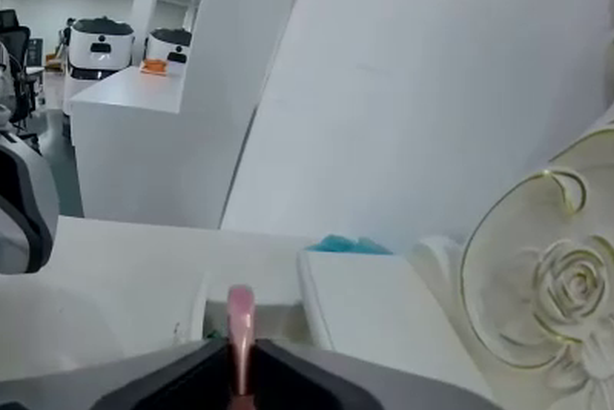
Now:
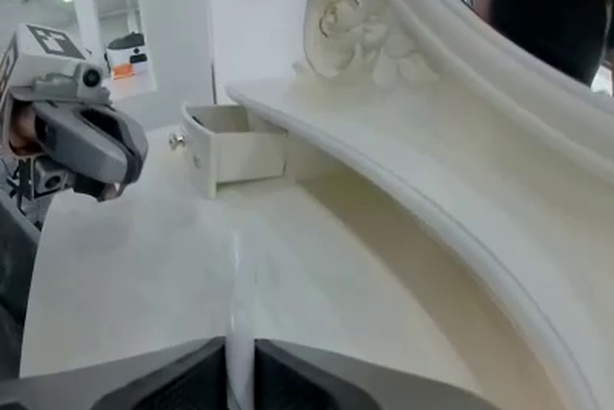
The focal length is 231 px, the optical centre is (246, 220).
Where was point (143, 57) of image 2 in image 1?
[182, 59]
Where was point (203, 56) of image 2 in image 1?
[249, 94]
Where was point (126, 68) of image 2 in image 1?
[159, 65]
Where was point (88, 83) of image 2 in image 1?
moved
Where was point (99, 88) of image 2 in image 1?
moved
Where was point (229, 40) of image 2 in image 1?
[292, 94]
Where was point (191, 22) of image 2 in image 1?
[251, 47]
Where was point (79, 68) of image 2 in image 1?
moved
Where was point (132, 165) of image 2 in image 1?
moved
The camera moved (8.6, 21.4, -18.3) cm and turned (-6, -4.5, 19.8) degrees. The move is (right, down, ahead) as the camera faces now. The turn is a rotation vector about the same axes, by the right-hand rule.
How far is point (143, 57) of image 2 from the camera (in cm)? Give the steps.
Match in image 1: (182, 59)
Lens distortion: too large to triangulate
Depth by eye ≈ 173.4 cm
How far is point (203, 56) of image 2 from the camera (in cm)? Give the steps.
Match in image 1: (249, 94)
Lens distortion: too large to triangulate
Depth by eye ≈ 82.4 cm
